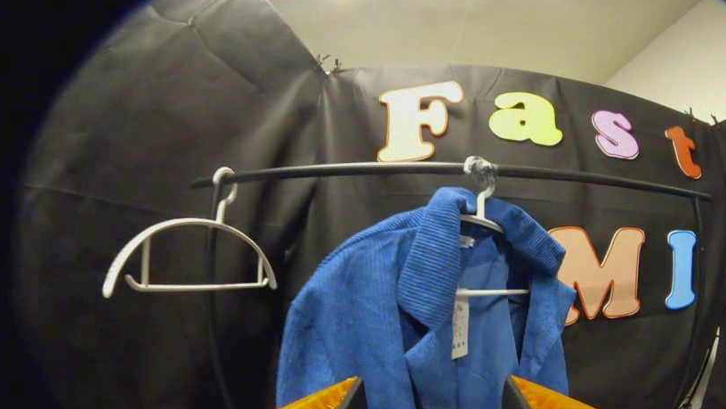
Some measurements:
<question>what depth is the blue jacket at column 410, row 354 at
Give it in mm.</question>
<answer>178</answer>
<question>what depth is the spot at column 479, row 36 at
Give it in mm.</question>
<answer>1514</answer>
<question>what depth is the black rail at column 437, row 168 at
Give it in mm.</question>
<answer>345</answer>
